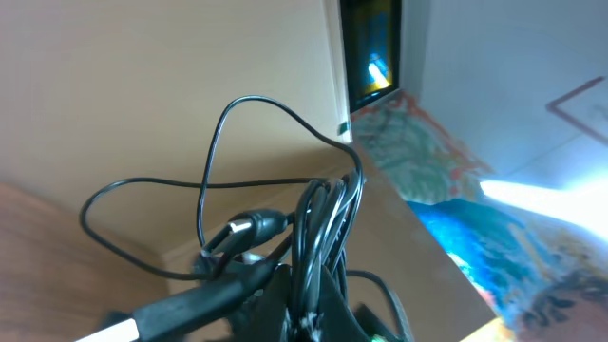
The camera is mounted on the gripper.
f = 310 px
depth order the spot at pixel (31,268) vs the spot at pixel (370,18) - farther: the spot at pixel (370,18)
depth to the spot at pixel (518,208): 2.2 m
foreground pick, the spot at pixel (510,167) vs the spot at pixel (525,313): the spot at pixel (525,313)
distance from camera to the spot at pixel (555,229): 2.1 m
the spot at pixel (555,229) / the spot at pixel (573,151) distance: 0.6 m
